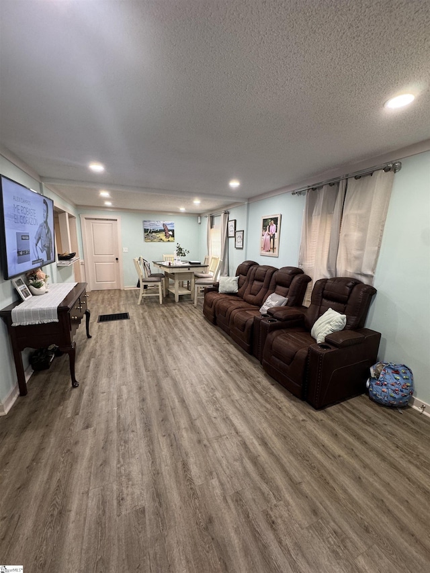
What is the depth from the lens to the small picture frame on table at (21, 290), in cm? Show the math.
Edges: (15, 278), (27, 299)
Real size across the line of sight ~ 25.1 cm
Size in the image = sqrt((27 - 15)**2 + (299 - 278)**2) = 24 px
Focal length ~ 220 px
Distance from the camera = focal length * real size / size in the image = 220 * 25.1 / 24 = 230.1 cm
